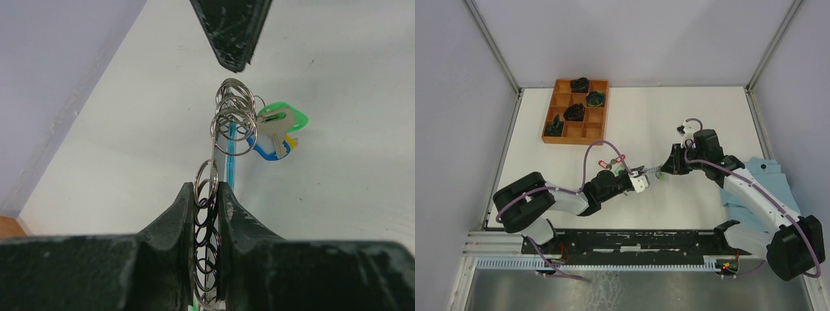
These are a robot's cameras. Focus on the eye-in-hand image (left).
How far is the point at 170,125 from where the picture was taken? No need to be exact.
0.37 m
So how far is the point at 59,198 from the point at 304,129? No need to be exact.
0.43 m
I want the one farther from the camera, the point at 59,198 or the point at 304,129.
the point at 59,198
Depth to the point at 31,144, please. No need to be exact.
0.53 m
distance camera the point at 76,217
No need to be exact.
0.39 m
